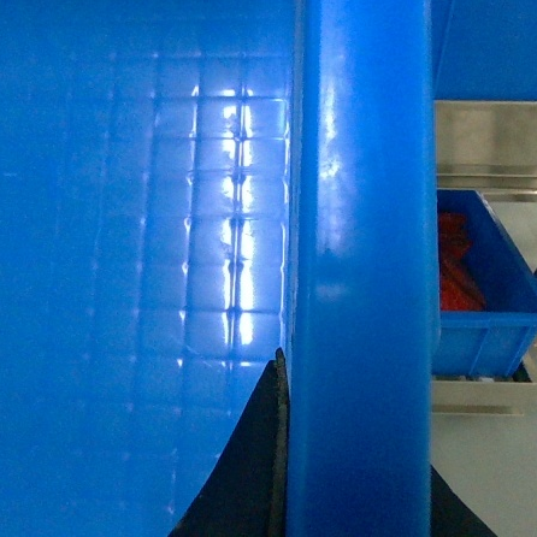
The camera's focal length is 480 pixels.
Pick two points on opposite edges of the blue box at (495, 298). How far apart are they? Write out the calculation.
Real size ≈ 30.8 cm
Edges: (493, 376), (499, 220)
Apparent size = √((499 - 493)² + (376 - 220)²) = 156 px
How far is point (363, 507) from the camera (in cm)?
5.9
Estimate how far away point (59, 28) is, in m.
0.245
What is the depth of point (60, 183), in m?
0.233
